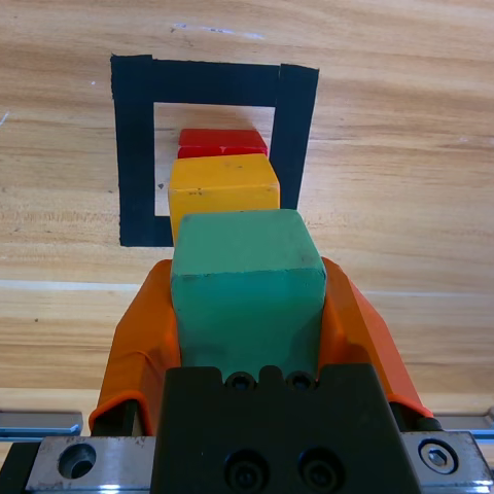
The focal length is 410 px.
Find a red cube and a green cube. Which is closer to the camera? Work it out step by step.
Red cube: pixel (221, 140), depth ≈ 19.1 cm
Green cube: pixel (245, 279), depth ≈ 10.5 cm
Comparison: 10.5 < 19.1
Answer: green cube
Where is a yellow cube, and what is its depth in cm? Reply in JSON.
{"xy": [224, 187], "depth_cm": 14.6}
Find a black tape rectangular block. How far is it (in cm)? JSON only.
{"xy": [135, 154], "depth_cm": 21.7}
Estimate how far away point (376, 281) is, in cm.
26.1
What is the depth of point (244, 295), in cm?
10.8
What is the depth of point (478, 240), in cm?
25.0
